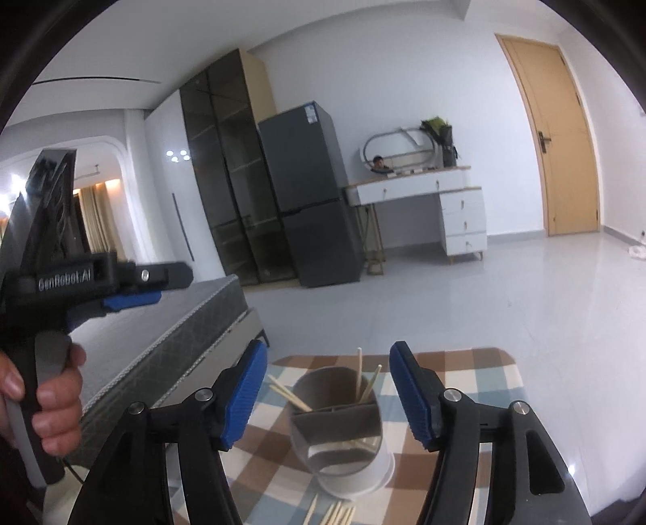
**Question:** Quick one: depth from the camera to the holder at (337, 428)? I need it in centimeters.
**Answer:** The depth is 26.8 centimeters.

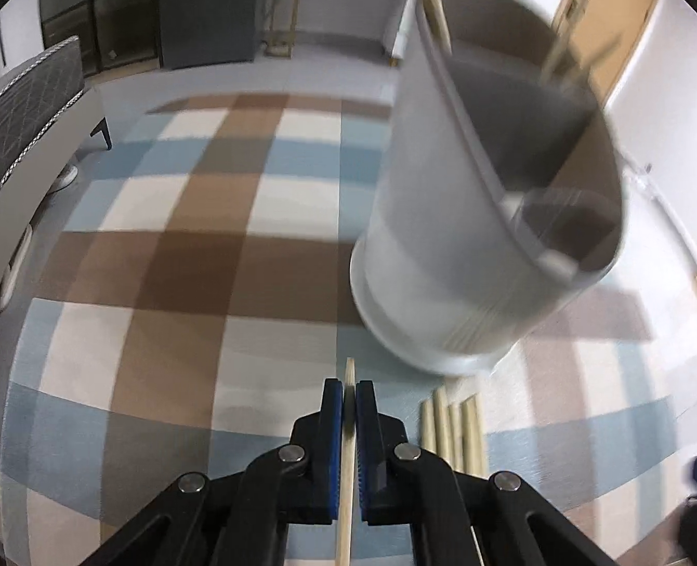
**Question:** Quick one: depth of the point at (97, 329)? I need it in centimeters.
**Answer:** The depth is 16.4 centimeters.

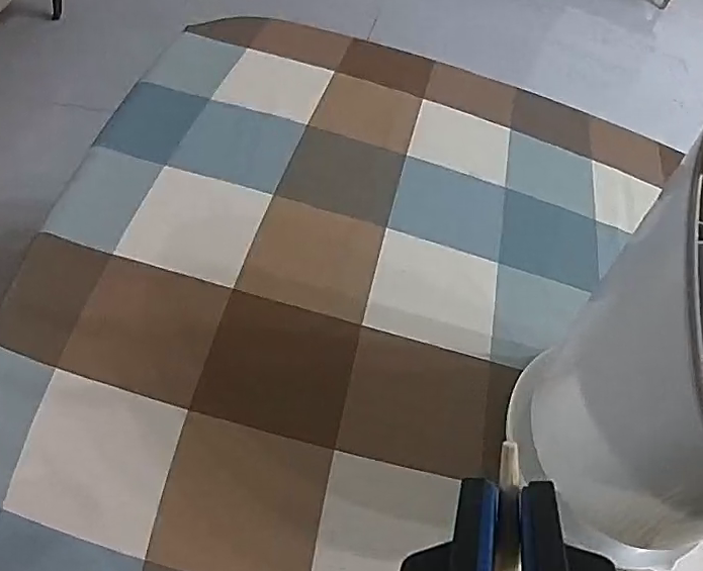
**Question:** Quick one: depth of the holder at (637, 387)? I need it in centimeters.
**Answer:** The depth is 17.0 centimeters.

